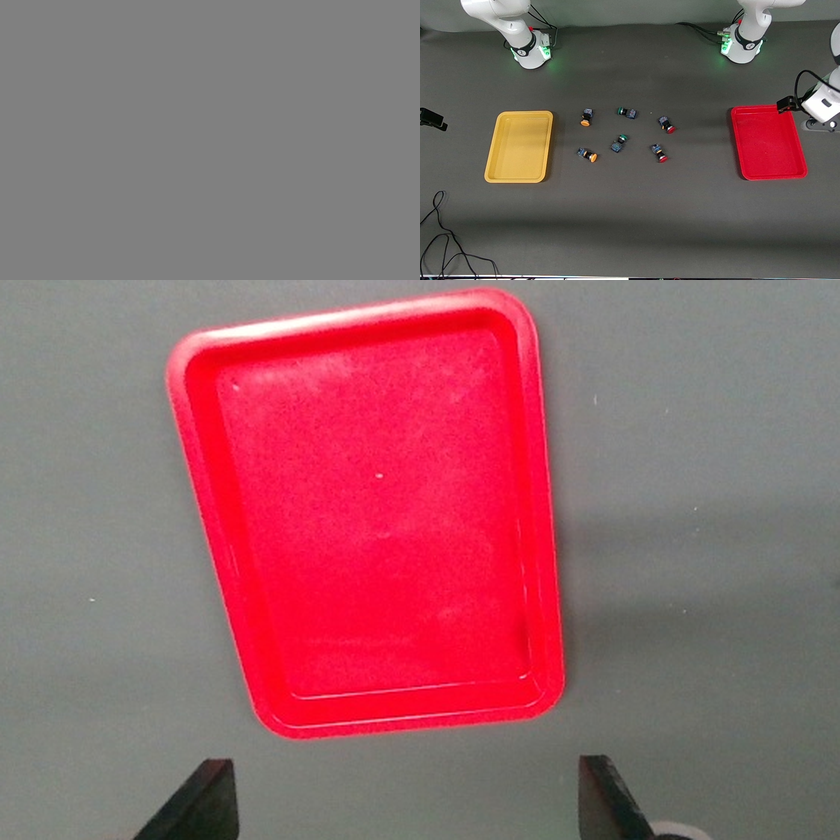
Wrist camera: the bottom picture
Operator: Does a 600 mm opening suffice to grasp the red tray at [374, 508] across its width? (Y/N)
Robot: Y
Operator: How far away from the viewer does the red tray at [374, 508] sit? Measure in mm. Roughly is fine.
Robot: 467
